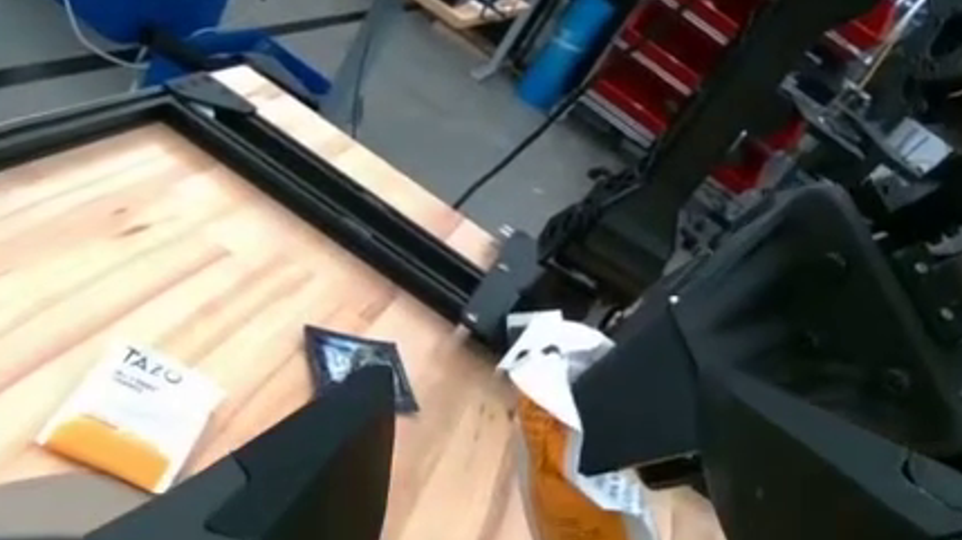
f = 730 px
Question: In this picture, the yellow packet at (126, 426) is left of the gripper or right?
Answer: Left.

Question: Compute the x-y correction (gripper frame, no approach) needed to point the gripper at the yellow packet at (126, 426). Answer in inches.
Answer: 7.7 in left; 5.7 in down.

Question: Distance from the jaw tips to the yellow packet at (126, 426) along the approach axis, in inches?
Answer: ~9.0 in.

